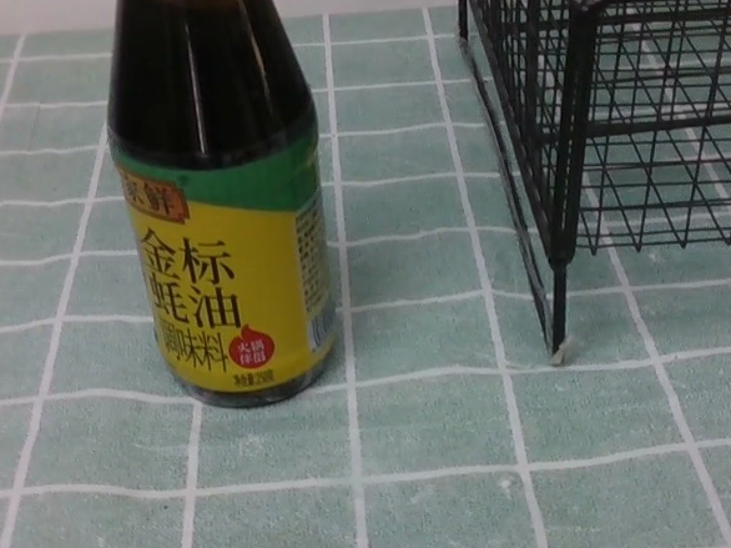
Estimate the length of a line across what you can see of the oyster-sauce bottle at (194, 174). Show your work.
Real size: about 5.2 cm
Endpoints: (121, 183), (318, 160)
Size in pixels = sqrt((318 - 121)^2 + (183 - 160)^2) = 198 px
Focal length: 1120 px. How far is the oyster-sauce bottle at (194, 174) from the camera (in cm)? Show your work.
Distance = focal length * real size / size in pixels = 1120 * 5.2 / 198 = 29.4 cm
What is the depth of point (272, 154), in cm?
28.9
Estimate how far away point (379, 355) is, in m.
0.361
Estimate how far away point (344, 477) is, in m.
0.320
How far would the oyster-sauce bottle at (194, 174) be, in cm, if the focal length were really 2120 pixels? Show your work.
Distance = focal length * real size / size in pixels = 2120 * 5.2 / 198 = 55.7 cm
